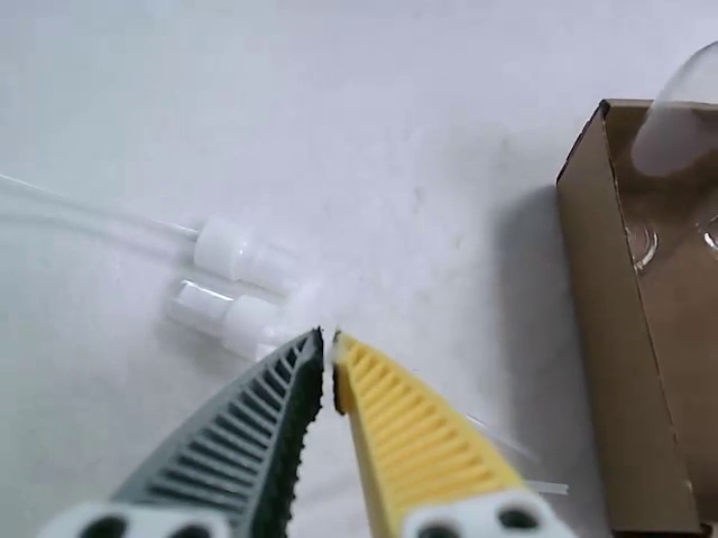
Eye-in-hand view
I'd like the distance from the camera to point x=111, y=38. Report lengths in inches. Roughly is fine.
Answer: 13 inches
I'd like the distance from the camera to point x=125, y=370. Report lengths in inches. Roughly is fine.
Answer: 8 inches
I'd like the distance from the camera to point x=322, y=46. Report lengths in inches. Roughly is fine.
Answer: 12 inches
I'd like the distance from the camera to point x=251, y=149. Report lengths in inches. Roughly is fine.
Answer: 11 inches
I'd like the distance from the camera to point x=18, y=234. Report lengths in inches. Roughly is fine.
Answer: 10 inches
